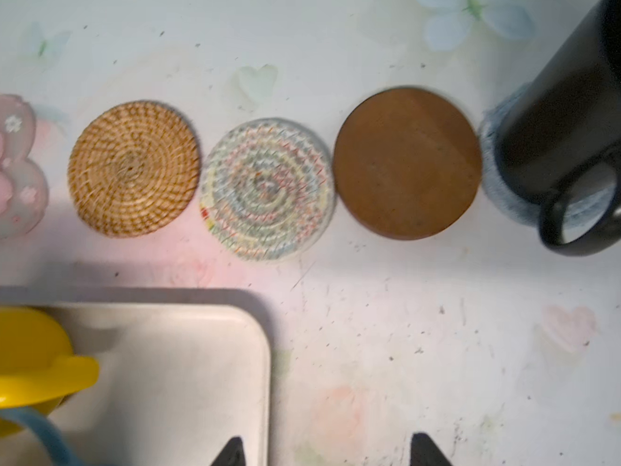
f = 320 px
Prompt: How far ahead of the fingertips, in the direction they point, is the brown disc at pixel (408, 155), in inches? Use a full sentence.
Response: The forward distance from the fingertips along the gripper's pointing direction to the brown disc at pixel (408, 155) is 7.5 in.

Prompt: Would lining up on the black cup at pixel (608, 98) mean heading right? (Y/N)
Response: Y

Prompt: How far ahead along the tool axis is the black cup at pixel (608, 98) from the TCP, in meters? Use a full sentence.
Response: The remaining forward travel before the fingers are even with the black cup at pixel (608, 98) is 0.101 m.

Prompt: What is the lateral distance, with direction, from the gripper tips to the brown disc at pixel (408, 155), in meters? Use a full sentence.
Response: With respect to the gripper tips, the lateral displacement of the brown disc at pixel (408, 155) is 0.065 m to the right.

